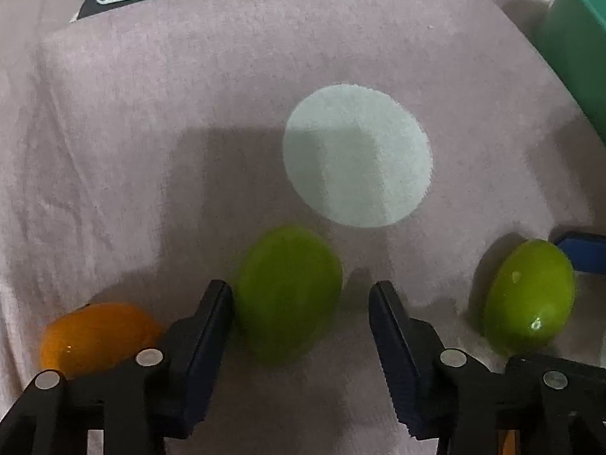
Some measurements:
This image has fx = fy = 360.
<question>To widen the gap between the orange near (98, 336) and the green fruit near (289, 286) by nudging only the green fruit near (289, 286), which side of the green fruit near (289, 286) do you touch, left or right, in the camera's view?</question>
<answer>left</answer>
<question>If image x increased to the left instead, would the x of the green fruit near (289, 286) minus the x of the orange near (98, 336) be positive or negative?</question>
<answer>negative</answer>
